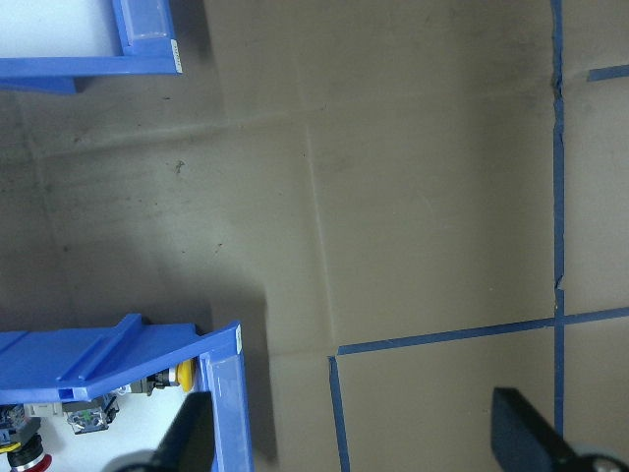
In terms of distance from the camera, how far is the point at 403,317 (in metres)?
0.465

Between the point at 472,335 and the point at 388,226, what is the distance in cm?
14.8

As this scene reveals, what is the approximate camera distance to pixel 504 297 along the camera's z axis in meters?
0.462

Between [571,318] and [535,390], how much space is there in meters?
0.089

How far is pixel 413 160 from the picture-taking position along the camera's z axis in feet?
1.402

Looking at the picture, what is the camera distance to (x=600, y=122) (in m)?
0.421

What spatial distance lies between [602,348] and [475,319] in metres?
0.144

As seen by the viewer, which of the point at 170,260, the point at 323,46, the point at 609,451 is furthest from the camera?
the point at 609,451

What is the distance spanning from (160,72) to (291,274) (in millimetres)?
216

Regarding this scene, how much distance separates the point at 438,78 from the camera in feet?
1.345

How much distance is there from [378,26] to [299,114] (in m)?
0.103

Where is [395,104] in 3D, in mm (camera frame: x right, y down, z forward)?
(70, -119, 415)

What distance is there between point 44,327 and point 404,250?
372mm

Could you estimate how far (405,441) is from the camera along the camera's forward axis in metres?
0.501

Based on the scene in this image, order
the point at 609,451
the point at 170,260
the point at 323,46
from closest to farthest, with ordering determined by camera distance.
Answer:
the point at 323,46
the point at 170,260
the point at 609,451

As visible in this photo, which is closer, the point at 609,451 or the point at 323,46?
the point at 323,46

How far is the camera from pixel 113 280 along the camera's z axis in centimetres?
45.1

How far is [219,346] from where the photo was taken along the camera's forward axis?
407mm

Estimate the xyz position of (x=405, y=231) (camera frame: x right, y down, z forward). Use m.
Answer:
(0.085, -0.004, 0.444)

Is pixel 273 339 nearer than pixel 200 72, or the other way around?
pixel 200 72

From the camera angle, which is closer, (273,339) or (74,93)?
(74,93)

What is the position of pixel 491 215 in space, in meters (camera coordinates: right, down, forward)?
(0.168, -0.019, 0.441)

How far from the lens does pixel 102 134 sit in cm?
41.7
